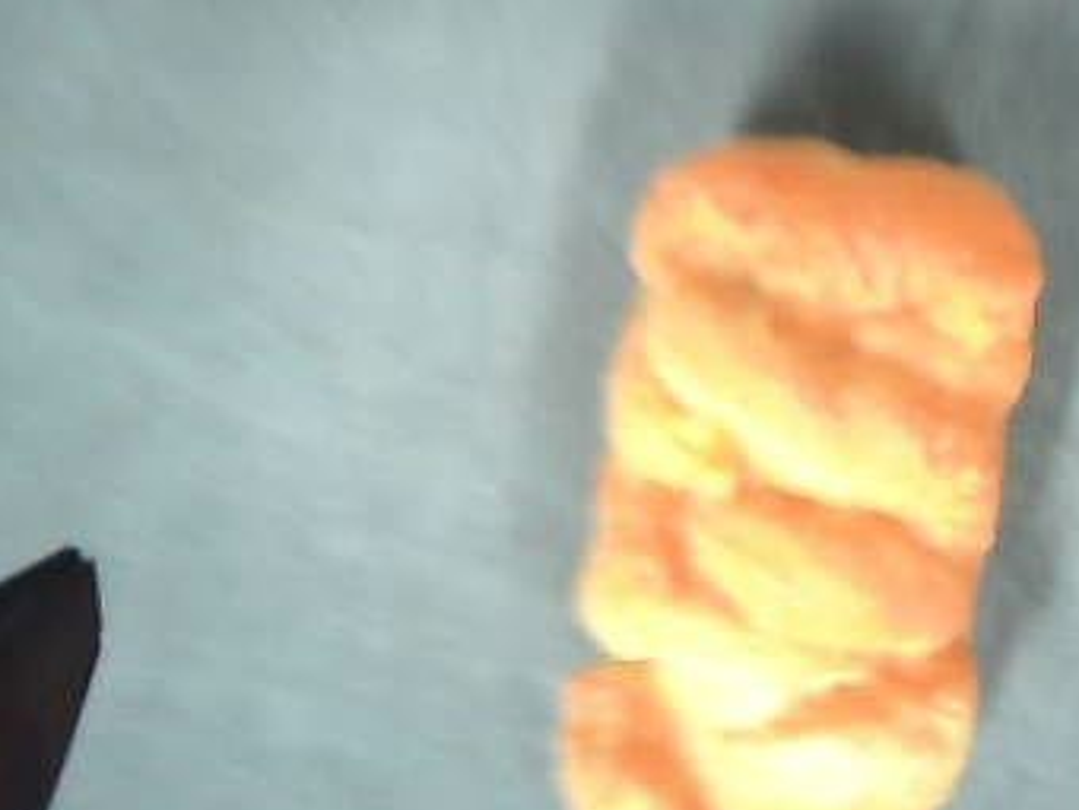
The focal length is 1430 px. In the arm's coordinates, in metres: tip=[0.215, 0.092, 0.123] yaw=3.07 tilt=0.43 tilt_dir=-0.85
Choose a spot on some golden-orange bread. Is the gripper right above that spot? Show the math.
Golden-orange bread: at (804, 525)
Going straight down, the gripper lands at: (778, 442)
Offset right in the image ≈ 0.003 m
Offset up in the image ≈ -0.011 m
Image right, in the arm's axes = (cos(yaw), sin(yaw)) = (cos(3.07), sin(3.07)) = (-0.997, 0.072)
Image up, in the arm's axes = (-sin(yaw), cos(yaw)) = (-0.072, -0.997)
Move = offset right × image right + offset up × image up = 0.003 × (-0.997, 0.072) + (-0.011) × (-0.072, -0.997) = (-0.002, 0.011) m
Goal = tip + move = (0.215, 0.092) + (-0.002, 0.011) = (0.213, 0.103) m
Distance to move = √((-0.002)² + 0.011²) = 0.011 m
Lined up (within 0.02 m)? 0.011 < 0.02, so yes
